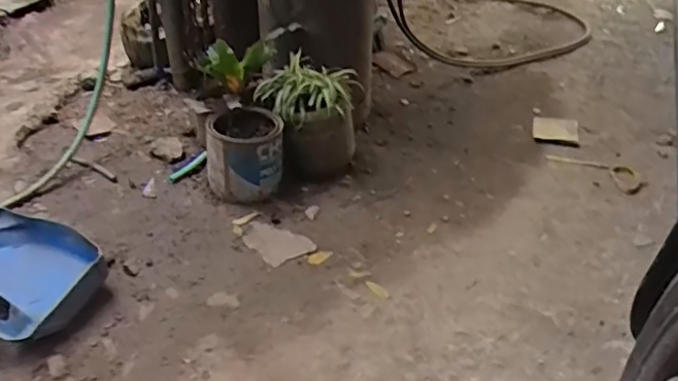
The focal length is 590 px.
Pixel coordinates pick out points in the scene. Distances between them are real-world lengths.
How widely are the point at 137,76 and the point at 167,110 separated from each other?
9.79 inches

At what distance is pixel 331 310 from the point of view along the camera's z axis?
3.204 ft

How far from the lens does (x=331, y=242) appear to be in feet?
3.62

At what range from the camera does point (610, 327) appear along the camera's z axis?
96.8cm

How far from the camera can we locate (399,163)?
1.39 metres

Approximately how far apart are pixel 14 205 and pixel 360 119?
33.42 inches

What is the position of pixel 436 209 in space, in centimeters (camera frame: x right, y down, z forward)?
(20.8, 4.1, 125.1)

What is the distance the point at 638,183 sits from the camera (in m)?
1.34

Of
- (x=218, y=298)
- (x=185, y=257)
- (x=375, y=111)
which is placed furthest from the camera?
(x=375, y=111)

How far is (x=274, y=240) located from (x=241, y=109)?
11.19 inches

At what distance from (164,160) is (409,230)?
22.18 inches

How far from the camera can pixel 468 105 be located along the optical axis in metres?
1.67

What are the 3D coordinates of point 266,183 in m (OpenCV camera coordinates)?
(-0.148, -0.014, 1.193)

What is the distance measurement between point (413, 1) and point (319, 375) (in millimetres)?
2038

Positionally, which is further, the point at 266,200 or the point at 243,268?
the point at 266,200

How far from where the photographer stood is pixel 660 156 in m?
1.42

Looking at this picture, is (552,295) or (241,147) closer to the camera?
(552,295)

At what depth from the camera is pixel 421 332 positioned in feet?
3.04

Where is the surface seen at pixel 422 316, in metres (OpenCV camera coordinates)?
(0.137, 0.206, 0.956)

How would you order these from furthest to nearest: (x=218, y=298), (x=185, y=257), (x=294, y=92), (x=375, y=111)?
(x=375, y=111), (x=294, y=92), (x=185, y=257), (x=218, y=298)

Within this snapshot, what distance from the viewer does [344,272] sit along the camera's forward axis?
3.477ft

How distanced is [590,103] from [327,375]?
49.38 inches

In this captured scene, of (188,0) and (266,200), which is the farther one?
(188,0)
